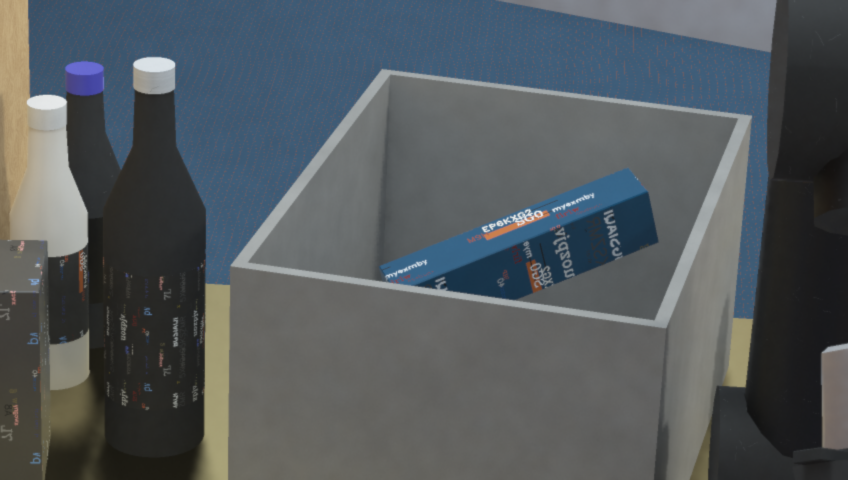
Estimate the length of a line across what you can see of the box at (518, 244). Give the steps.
Actual span ≈ 6.0 cm
Edge pixels: (507, 215), (537, 290)
Span in the image = √((537 − 507)² + (290 − 215)²) = 81 px
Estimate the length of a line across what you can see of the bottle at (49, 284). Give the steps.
Actual span ≈ 23.6 cm
Edge pixels: (47, 95), (51, 389)
Span in the image = √((51 − 47)² + (389 − 95)²) = 294 px
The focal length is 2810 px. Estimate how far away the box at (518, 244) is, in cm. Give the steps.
Distance = focal length × actual span ÷ span in the image = 2810 × 6.0 ÷ 81 = 208.1 cm
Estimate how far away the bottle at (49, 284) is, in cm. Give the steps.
Distance = focal length × actual span ÷ span in the image = 2810 × 23.6 ÷ 294 = 225.6 cm
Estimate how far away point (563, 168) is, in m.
2.249
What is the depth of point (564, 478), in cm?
190.9
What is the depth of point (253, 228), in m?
4.679
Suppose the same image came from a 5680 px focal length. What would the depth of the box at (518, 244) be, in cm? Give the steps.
Distance = focal length × actual span ÷ span in the image = 5680 × 6.0 ÷ 81 = 420.7 cm
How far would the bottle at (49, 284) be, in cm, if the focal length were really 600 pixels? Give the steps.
Distance = focal length × actual span ÷ span in the image = 600 × 23.6 ÷ 294 = 48.2 cm
